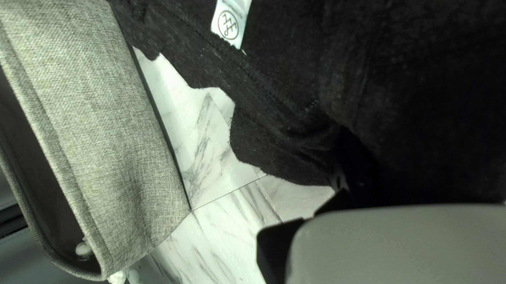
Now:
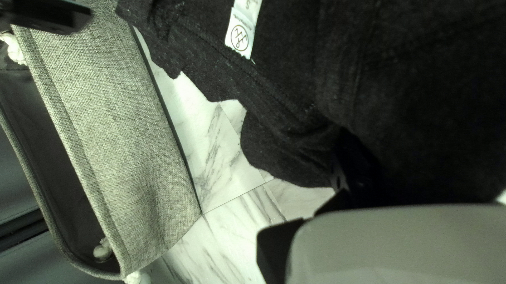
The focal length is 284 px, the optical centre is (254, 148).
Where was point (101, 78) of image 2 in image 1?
[77, 62]
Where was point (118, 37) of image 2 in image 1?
[97, 18]
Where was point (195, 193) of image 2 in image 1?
[183, 188]
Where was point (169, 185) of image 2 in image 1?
[155, 180]
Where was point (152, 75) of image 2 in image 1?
[136, 61]
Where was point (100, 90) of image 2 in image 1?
[77, 76]
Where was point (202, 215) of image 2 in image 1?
[191, 212]
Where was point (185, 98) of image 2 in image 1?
[172, 86]
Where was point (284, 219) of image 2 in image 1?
[277, 218]
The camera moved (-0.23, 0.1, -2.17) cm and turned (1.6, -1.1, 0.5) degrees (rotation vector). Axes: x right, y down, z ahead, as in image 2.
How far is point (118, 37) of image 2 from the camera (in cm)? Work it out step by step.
In image 1: (97, 18)
Lens distortion: small
Without the rotation = (97, 18) rotated by (-1.6, 1.1, -0.5) degrees = (105, 30)
Parallax in x = 105 - 118 = -13 px
Pixels from centre = 105 - 254 = -149 px
Depth = (focal length * move right - pixels from centre * move ahead) / parallax = (284 * (-0.23) - (-149) * (-2.17)) / (-13) = (-65.32 - 323.33) / (-13) = -388.65 / (-13) = 29.9 cm
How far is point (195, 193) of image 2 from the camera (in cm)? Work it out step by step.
In image 1: (183, 188)
Lens distortion: small
Without the rotation = (183, 188) rotated by (-1.6, 1.1, -0.5) degrees = (189, 197)
Parallax in x = 189 - 195 = -6 px, too small to triangulate
Depth by eye ≈ 36.6 cm
